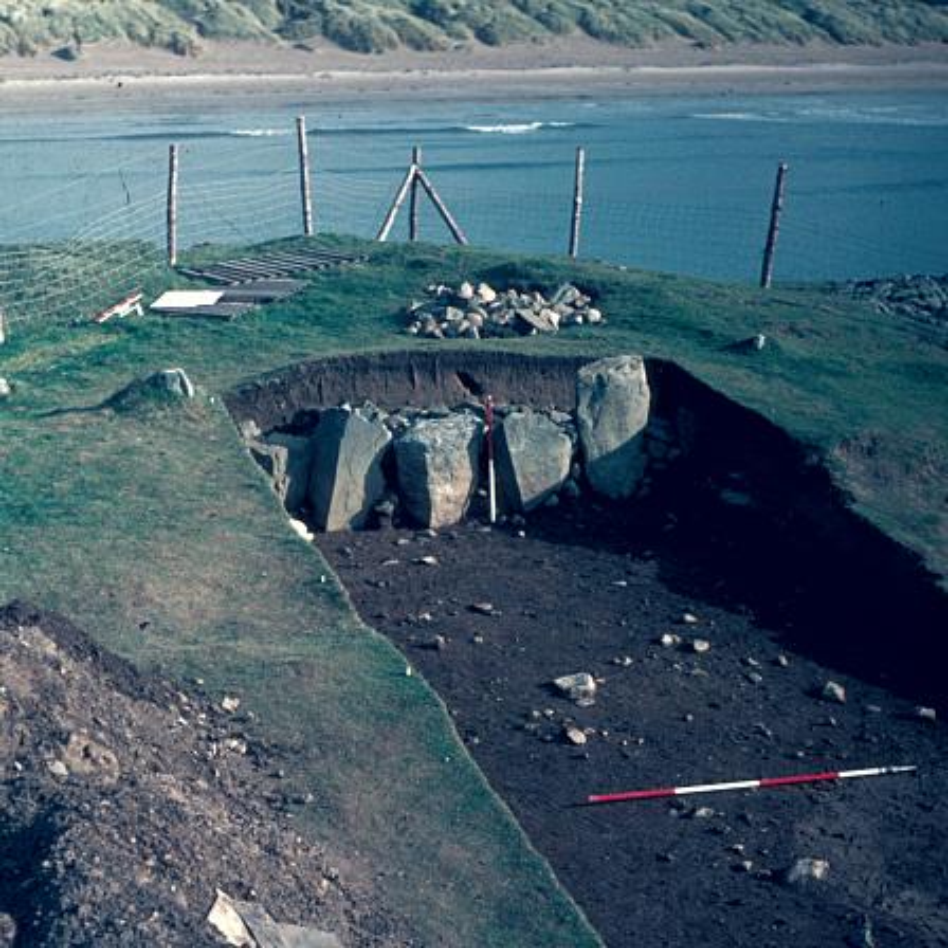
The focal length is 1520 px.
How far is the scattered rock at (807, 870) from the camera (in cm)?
1029.7
